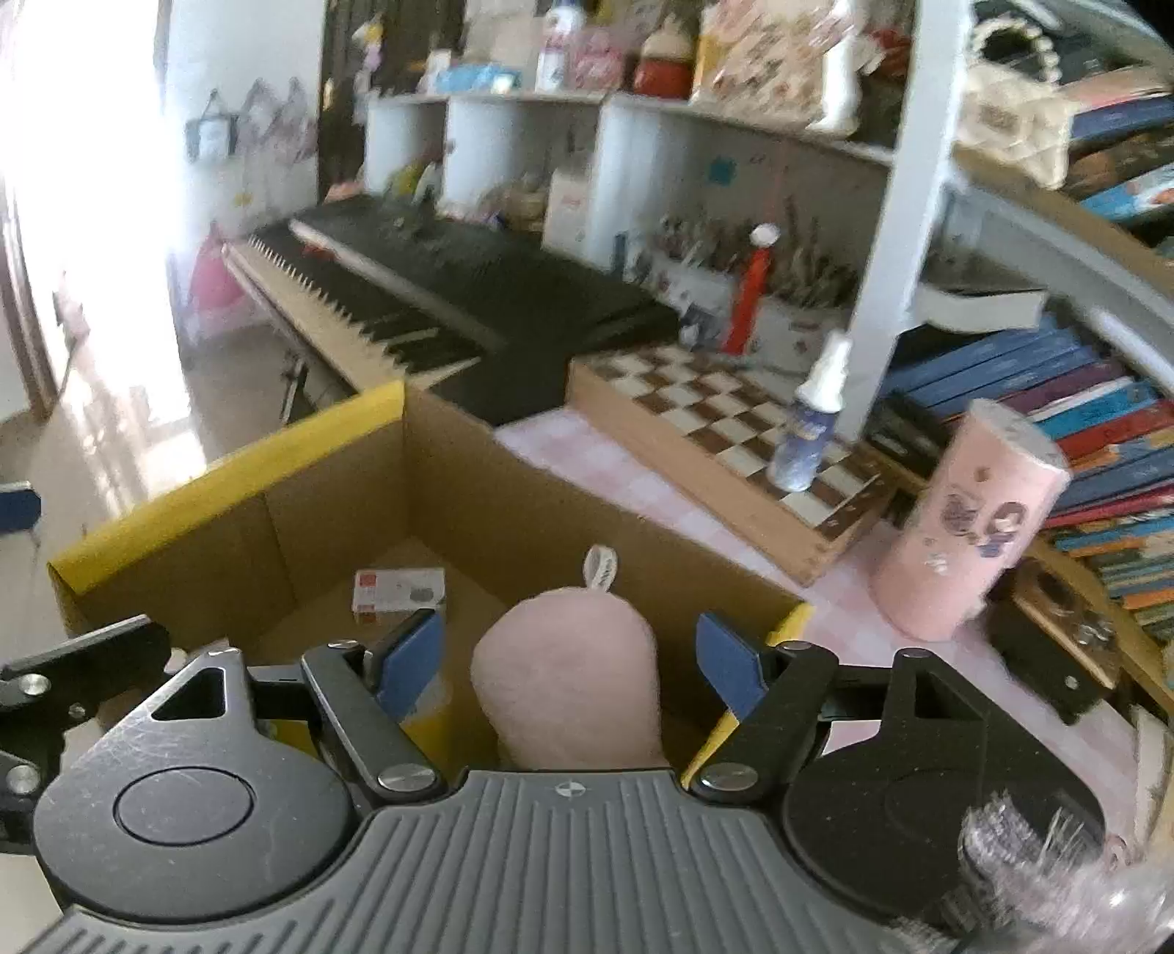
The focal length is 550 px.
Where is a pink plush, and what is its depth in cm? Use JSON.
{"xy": [564, 674], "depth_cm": 19.4}
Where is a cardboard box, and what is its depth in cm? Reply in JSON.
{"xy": [250, 555], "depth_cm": 24.7}
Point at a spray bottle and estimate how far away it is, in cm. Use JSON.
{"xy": [821, 395], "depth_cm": 32.8}
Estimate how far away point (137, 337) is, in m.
1.869
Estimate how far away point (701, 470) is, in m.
0.405
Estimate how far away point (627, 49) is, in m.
0.522
